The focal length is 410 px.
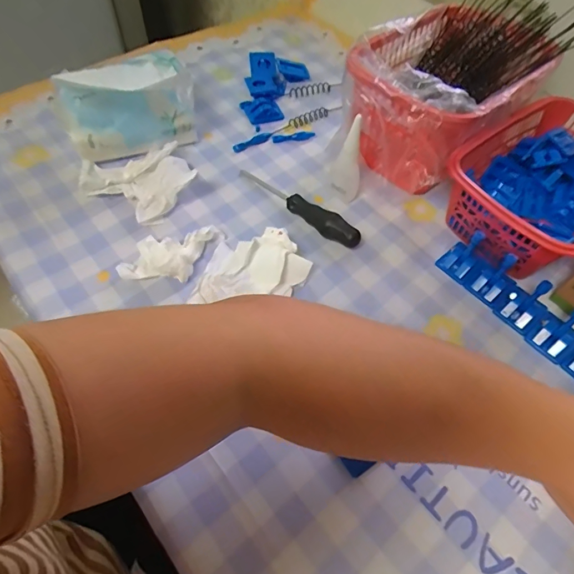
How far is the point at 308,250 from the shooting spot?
16.21 inches

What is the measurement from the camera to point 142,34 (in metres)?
0.756

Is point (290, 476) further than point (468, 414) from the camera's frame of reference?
Yes

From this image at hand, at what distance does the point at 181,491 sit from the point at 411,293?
26.0 centimetres

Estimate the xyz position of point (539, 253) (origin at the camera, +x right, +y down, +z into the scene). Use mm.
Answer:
(227, -30, 370)

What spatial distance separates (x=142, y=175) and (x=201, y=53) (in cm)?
26.1

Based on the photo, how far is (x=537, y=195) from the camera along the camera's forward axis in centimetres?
45.1

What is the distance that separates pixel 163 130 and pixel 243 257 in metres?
0.191

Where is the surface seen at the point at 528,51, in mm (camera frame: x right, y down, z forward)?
(266, -259, 454)

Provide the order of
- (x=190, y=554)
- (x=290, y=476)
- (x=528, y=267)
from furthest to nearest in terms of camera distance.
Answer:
1. (x=528, y=267)
2. (x=290, y=476)
3. (x=190, y=554)

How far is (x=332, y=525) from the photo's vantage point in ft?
0.932

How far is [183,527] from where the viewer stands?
10.95 inches

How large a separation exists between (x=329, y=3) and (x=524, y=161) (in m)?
0.423

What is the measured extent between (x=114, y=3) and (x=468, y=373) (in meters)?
0.725

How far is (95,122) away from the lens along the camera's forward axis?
43.5cm

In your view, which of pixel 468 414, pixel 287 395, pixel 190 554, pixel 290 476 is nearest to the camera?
pixel 287 395

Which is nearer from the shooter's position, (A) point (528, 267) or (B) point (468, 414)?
(B) point (468, 414)

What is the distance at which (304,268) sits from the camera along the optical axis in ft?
1.244

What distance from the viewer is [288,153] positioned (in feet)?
1.605

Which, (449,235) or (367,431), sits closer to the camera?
(367,431)

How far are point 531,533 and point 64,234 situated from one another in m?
0.469

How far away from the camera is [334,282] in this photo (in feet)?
1.294

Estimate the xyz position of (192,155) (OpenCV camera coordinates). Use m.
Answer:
(-0.108, -0.150, 0.472)
